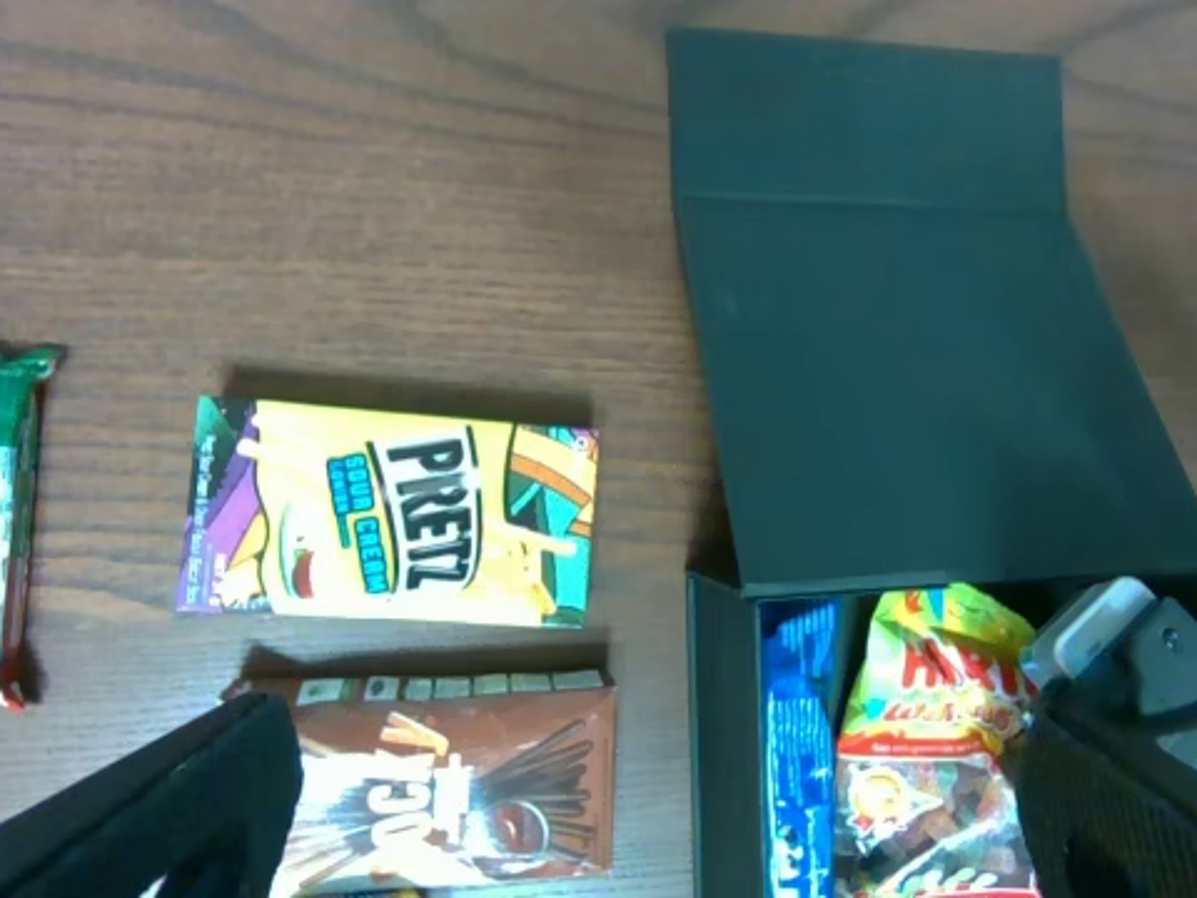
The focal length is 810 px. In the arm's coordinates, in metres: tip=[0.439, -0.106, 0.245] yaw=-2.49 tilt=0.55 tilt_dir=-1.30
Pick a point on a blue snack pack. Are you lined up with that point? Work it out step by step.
Blue snack pack: at (799, 639)
Spot straight below the gripper: (519, 565)
Gap right in the image ≈ 0.109 m
Gap up in the image ≈ -0.029 m
Image right, in the arm's axes = (cos(yaw), sin(yaw)) = (cos(-2.49), sin(-2.49)) = (-0.795, -0.606)
Image up, in the arm's axes = (-sin(yaw), cos(yaw)) = (0.606, -0.795)
Move = gap right * image right + gap up * image up = 0.109 * (-0.795, -0.606) + (-0.029) * (0.606, -0.795) = (-0.104, -0.043) m
Target = tip + move = (0.439, -0.106) + (-0.104, -0.043) = (0.335, -0.149) m
Distance to move = sqrt((-0.104)^2 + (-0.043)^2) = 0.113 m
Lined up (within 0.02 m)? 0.113 >= 0.02, so no
